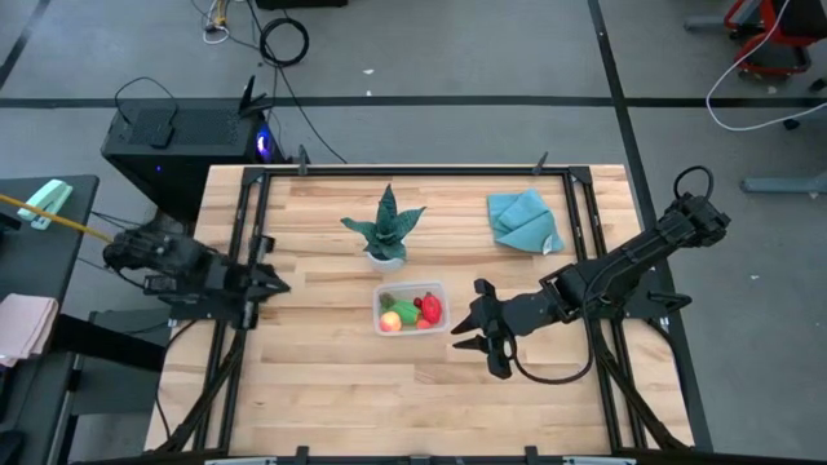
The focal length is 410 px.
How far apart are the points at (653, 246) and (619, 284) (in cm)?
25.6
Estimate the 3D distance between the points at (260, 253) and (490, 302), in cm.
43.8
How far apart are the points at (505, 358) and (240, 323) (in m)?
0.488
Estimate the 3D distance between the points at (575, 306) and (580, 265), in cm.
6.7
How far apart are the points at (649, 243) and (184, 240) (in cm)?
79.5
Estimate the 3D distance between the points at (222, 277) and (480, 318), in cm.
45.0
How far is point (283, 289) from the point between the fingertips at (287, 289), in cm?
0.7
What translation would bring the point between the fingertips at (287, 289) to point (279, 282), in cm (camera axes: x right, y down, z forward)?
-1.6, -1.4, 0.5
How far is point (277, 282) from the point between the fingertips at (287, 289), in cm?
2.4
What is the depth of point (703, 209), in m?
0.687
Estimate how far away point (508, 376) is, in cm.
69.4
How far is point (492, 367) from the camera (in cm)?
68.3
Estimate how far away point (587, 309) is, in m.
0.646
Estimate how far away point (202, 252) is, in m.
0.759
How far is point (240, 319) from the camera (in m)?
0.772
